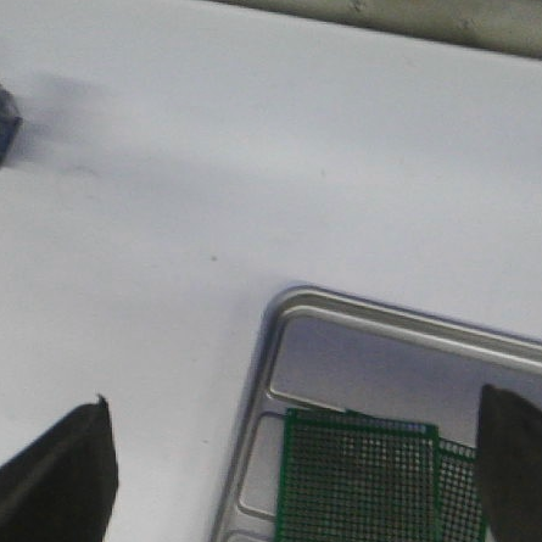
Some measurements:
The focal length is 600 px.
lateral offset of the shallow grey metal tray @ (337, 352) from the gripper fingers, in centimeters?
1.9 cm to the right
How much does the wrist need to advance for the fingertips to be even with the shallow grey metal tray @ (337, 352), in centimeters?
12.9 cm
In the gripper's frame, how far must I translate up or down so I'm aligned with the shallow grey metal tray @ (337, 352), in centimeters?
4.8 cm down
